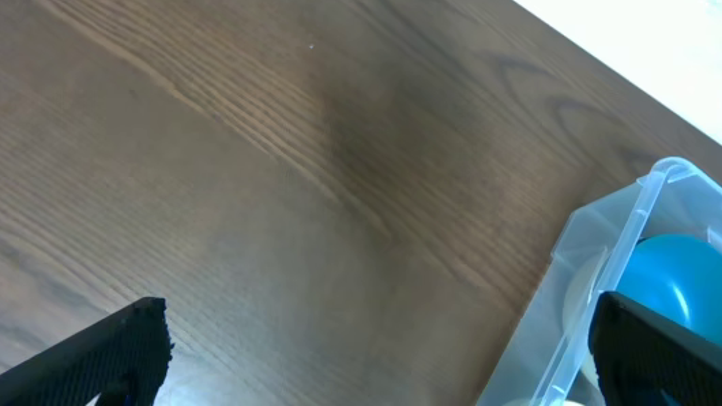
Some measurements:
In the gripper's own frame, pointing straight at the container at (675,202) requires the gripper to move down.
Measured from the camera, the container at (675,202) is 40.6 centimetres away.
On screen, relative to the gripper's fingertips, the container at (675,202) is higher.
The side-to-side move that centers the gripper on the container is 28.3 centimetres right.
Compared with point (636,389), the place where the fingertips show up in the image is higher.
